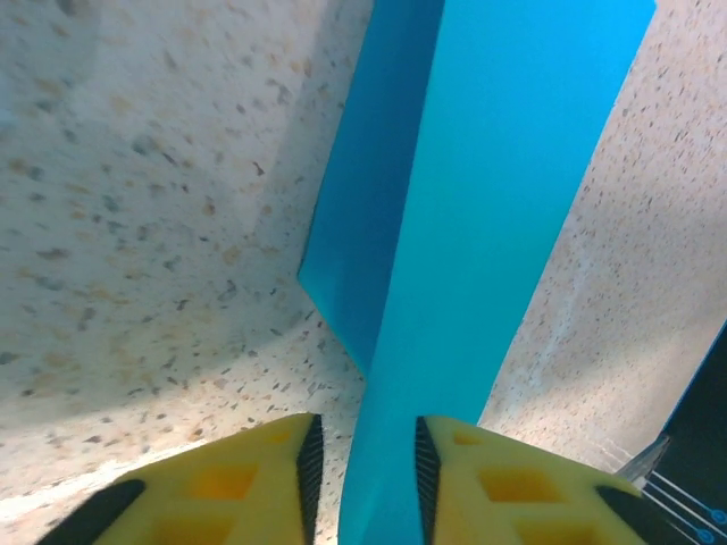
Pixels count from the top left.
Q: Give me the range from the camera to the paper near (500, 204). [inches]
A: 5.4 inches from the camera.
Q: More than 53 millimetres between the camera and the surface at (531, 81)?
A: yes
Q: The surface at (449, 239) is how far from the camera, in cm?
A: It's roughly 12.6 centimetres from the lens.
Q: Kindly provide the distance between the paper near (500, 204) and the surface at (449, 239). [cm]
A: I get 2.5 centimetres.
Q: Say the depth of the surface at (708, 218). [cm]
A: Looks like 29.3 centimetres.
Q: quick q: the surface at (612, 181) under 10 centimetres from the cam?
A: no
